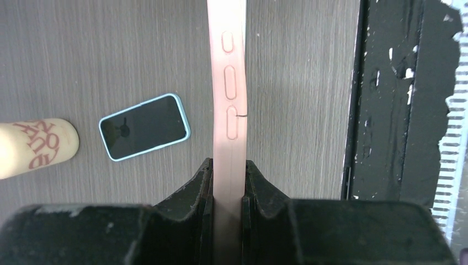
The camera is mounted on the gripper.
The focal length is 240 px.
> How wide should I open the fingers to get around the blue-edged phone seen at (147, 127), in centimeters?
7.6 centimeters.
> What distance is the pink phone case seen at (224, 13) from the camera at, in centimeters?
8.6 centimeters.
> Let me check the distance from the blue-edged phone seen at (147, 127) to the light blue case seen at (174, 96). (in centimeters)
6.9 centimeters.
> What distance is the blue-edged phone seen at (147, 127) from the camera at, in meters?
0.378 meters.
